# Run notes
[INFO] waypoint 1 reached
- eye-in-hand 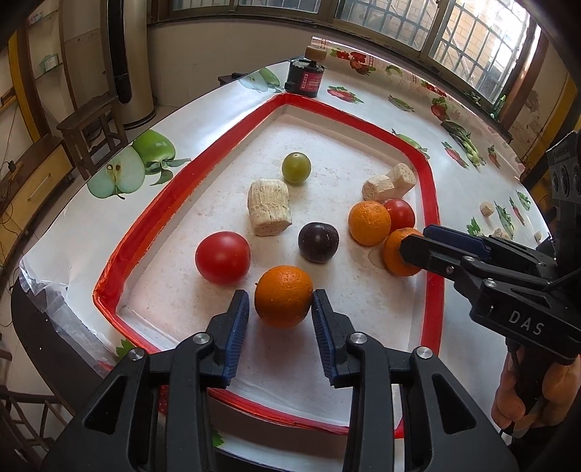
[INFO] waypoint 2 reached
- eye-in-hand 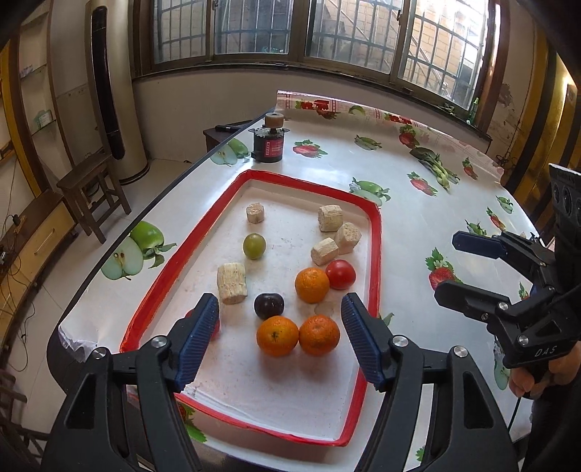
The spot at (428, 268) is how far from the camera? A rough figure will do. 261mm.
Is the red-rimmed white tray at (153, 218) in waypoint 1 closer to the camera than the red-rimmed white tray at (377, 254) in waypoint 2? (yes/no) Yes.
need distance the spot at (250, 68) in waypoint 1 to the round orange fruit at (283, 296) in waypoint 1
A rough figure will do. 1610mm.
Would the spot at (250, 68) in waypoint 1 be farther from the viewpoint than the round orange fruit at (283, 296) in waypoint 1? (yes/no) Yes.
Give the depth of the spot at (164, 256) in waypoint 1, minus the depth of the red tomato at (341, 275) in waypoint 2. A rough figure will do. -78mm.
